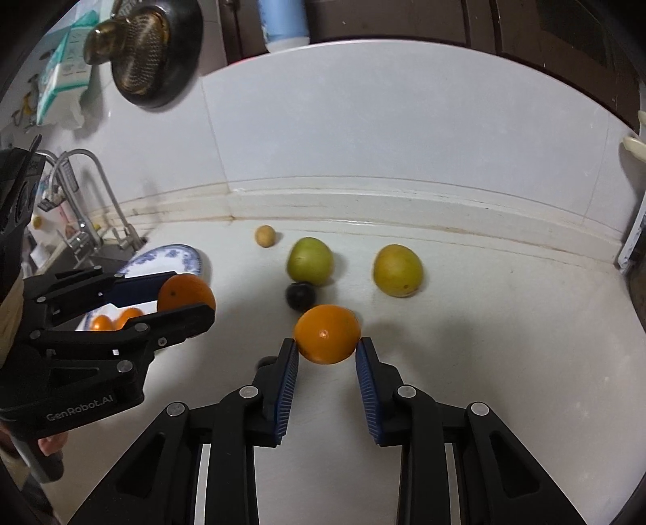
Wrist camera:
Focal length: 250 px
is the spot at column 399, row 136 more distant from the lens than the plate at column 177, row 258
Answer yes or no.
no
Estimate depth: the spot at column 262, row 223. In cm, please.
roughly 36.7cm
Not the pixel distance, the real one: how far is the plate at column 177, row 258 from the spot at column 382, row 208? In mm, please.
roughly 295mm
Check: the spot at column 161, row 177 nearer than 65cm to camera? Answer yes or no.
yes
